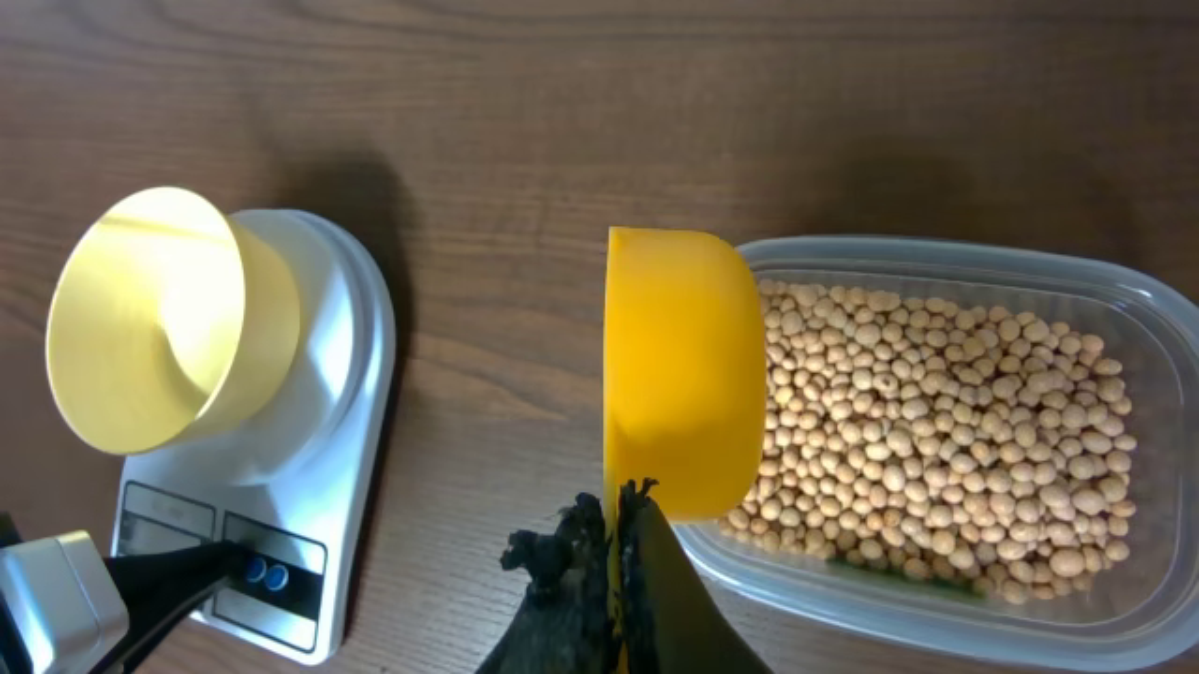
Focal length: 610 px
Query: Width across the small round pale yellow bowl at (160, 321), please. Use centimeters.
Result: Somewhere near 11.6 centimeters.
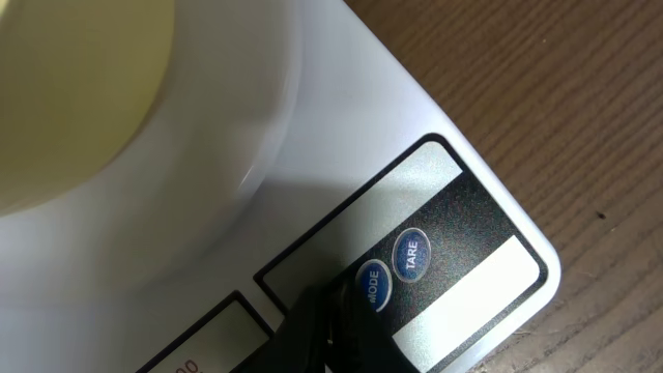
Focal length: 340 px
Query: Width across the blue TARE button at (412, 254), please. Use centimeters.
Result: Somewhere near 1.1 centimeters.
